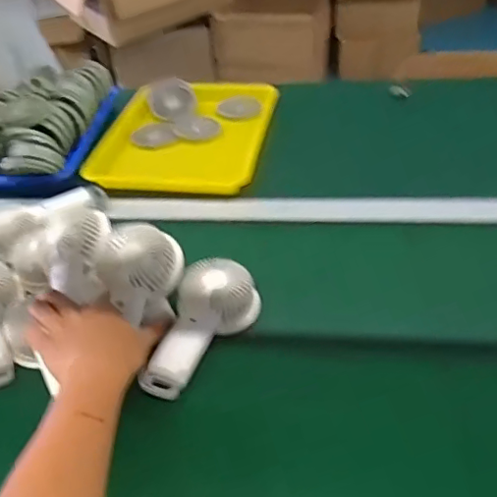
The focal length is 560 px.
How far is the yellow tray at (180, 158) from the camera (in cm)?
91.8
